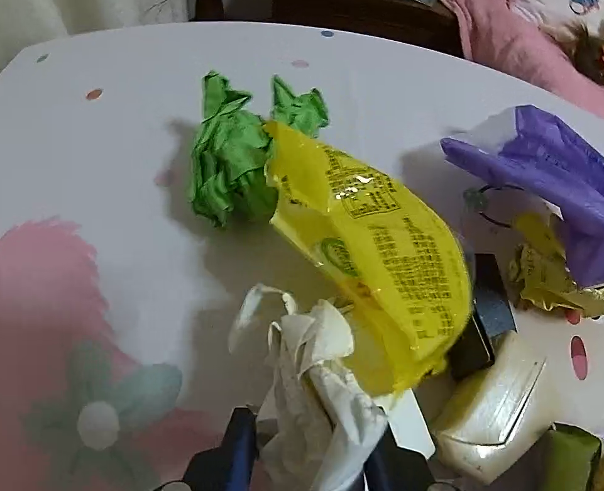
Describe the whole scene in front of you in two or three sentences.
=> I see a white table with a pink and grey-green flower pattern and small coloured spots. On it are crumpled green paper, a torn yellow wrapper with printed text, a purple wrapper, a beige block and a white wad by my gripper. Behind the table there is some pink fabric and a pale curtain-like cloth.
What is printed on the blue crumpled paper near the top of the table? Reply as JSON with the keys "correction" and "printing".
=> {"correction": "The crumpled paper near the top of the table is green, not blue.", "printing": "none that I can see"}
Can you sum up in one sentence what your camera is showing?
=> A dark gripper is at a crumpled white wad on a pale, flower-patterned table scattered with wrappers and other small items.
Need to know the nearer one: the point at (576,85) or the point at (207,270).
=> The point at (207,270).
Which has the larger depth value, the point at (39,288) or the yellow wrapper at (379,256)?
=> The point at (39,288).
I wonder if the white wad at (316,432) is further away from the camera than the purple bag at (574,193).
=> Nope.
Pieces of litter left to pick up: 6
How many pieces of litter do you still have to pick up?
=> 6 pieces
